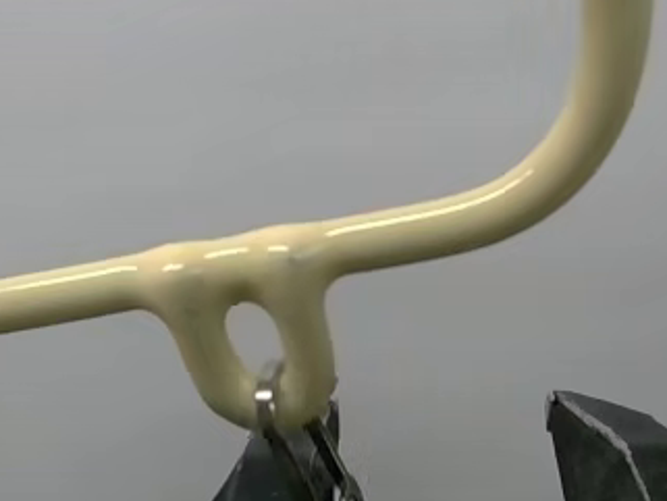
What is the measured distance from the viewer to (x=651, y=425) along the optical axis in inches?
3.19

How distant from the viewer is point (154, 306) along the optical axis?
78mm

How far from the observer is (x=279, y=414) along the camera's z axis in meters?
0.080

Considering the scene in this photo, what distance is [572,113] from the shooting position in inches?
2.72

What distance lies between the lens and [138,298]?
78 millimetres
